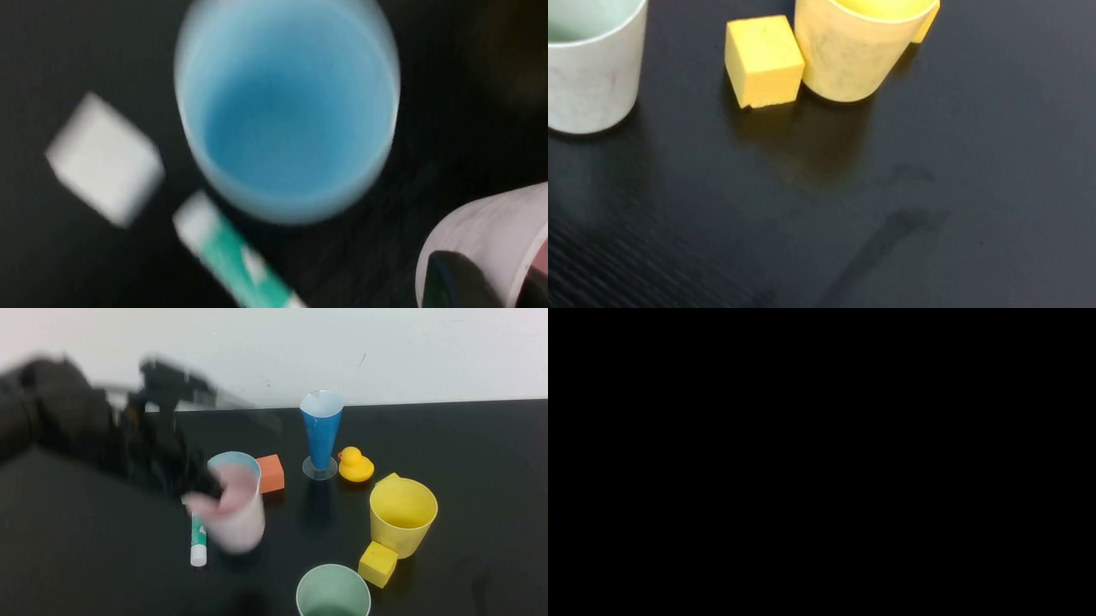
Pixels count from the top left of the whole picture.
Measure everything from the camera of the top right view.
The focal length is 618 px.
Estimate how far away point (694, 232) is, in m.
0.334
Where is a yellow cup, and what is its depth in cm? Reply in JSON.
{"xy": [863, 17], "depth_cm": 32.5}
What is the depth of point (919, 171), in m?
0.390
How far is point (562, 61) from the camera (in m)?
0.281
